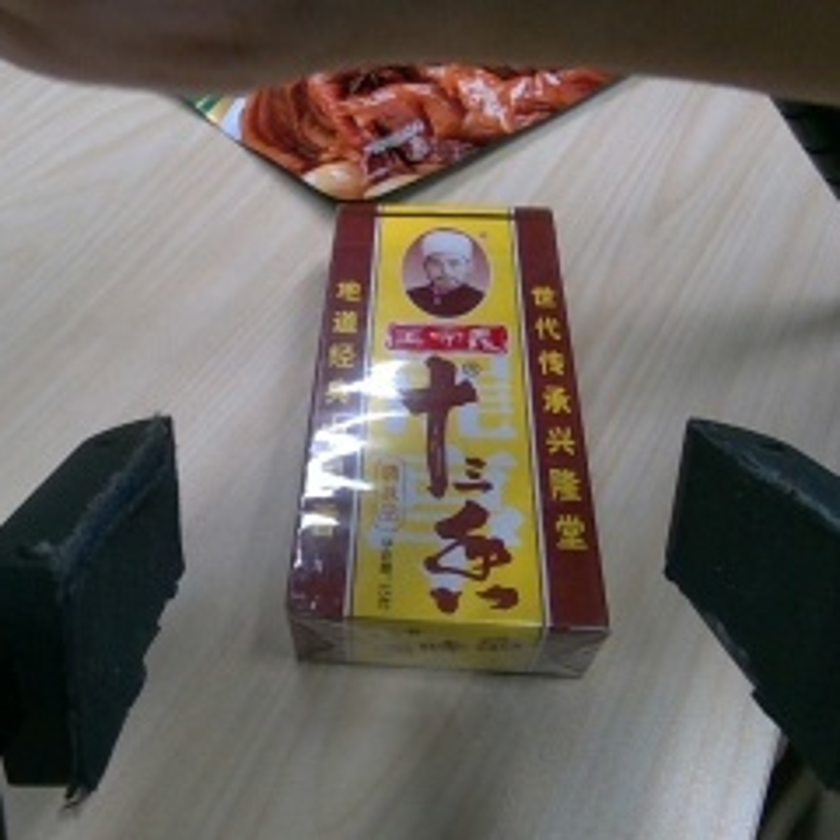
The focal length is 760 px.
Can the hand, opened 7cm, get around the box near (x=446, y=572)? Write 1 for yes and 0 for no.

1

How far from the camera would you say the box near (x=446, y=572) is?

The box near (x=446, y=572) has a depth from the camera of 14.1cm.

